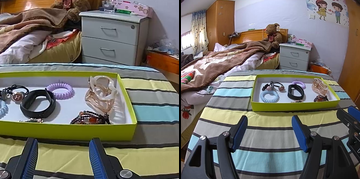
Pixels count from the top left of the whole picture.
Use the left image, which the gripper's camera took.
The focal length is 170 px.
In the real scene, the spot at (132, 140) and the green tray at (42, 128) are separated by 0.13m, point to point.
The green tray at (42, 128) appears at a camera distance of 0.21m.
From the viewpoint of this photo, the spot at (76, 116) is 0.26m away.
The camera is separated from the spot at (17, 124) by 0.20m.
